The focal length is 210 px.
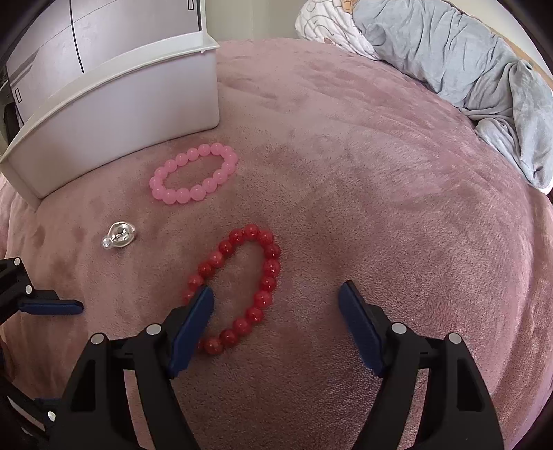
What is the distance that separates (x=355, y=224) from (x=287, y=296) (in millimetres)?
65

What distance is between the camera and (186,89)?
15.4cm

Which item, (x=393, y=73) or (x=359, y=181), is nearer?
(x=359, y=181)

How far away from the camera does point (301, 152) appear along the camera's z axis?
0.179 metres

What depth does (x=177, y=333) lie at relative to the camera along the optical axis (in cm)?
6.9

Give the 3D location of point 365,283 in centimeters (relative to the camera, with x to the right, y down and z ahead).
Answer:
(5.0, 3.0, 11.0)

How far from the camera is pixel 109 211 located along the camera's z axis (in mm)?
139

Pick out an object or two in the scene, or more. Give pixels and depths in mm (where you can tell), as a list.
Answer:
- pink bead bracelet (194, 192)
- white box (121, 103): 130 mm
- wardrobe (103, 35)
- grey blanket (466, 58)
- red bead bracelet (271, 266)
- silver drop earring (119, 237): 121 mm

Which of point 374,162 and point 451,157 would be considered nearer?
point 374,162

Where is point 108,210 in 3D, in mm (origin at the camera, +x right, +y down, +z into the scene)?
(-144, -16, 139)

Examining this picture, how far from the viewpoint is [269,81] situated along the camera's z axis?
29.1 centimetres

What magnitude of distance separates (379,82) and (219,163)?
44.8 cm

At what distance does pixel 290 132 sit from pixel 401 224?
0.452ft

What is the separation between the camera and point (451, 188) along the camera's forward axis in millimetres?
162

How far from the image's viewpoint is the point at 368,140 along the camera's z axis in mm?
200

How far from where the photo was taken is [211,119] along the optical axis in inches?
7.79

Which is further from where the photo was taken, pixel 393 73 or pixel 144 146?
pixel 393 73

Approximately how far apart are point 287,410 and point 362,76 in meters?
0.564
